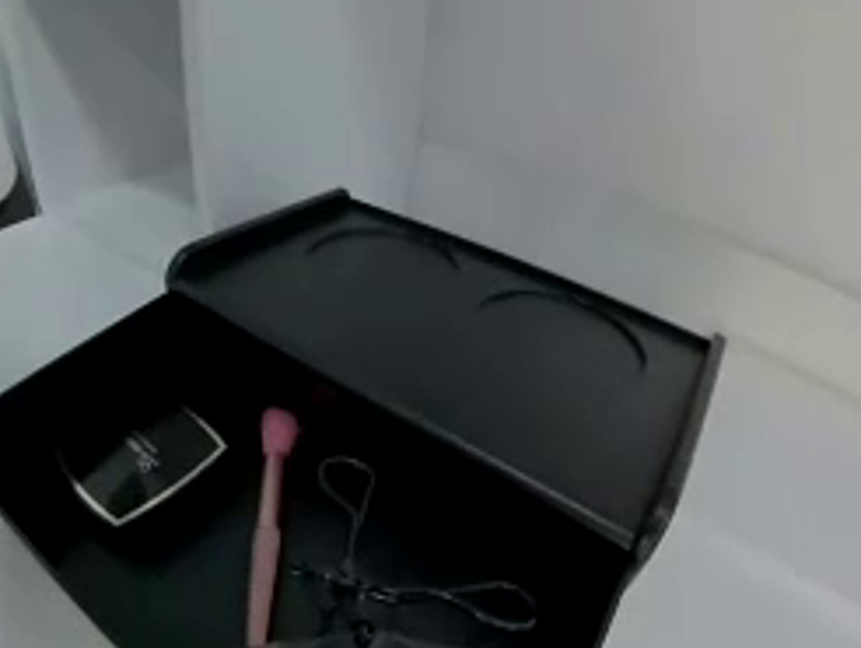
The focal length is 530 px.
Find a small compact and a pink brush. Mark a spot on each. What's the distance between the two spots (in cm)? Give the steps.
Small compact: pixel (152, 460), depth ≈ 22.3 cm
Pink brush: pixel (271, 520), depth ≈ 21.6 cm
Gap across the image ≈ 6.0 cm
Depth gap = 22.3 − 21.6 = 0.7 cm
Straight-line distance = √(gap across the image² + depth gap²) = √(6.0² + 0.7²) = 6.0 cm
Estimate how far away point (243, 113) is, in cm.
28.5
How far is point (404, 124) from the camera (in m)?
0.414
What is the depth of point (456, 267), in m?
0.278
